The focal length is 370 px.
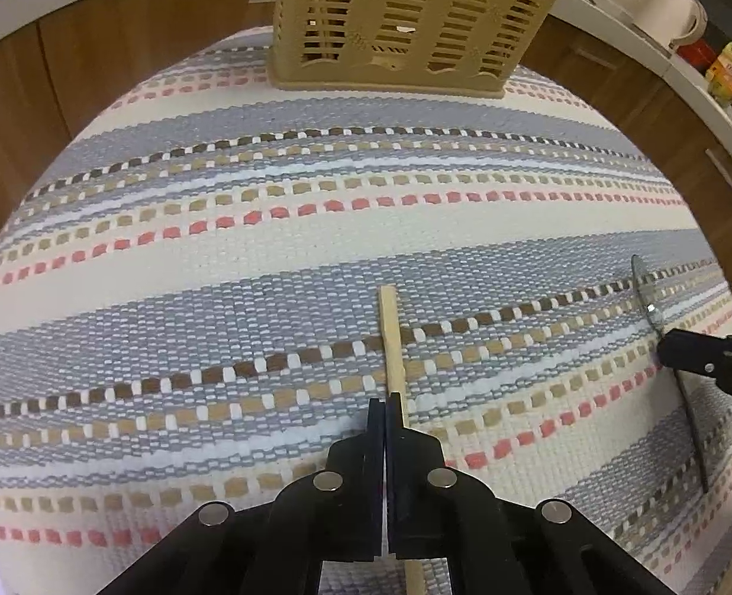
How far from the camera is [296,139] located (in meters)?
0.186

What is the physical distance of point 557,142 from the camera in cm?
24.0

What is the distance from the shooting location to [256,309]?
14.0 cm

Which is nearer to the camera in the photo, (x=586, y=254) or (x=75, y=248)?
(x=75, y=248)

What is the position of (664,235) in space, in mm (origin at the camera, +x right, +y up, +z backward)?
(247, 56, -226)

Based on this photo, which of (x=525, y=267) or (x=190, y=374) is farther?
(x=525, y=267)

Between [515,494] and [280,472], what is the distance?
93 mm

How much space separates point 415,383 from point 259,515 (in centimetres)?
8.3

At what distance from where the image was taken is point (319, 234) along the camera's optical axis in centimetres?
16.0

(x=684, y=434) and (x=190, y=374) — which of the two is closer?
(x=190, y=374)

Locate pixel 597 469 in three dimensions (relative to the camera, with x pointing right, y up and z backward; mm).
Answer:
(109, -80, -132)

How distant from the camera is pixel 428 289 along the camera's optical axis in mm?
157

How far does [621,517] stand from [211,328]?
209mm

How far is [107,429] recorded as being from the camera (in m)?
0.107

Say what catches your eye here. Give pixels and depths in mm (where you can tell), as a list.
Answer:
- tan slotted utensil basket (415, 3)
- striped cloth (209, 282): 141 mm
- spoon (647, 299): 187 mm
- mug (670, 15)
- thin wooden stick (393, 340): 141 mm

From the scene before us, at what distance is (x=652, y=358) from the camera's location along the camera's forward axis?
0.548 feet

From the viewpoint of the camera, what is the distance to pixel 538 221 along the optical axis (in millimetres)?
192

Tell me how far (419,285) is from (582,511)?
131 mm
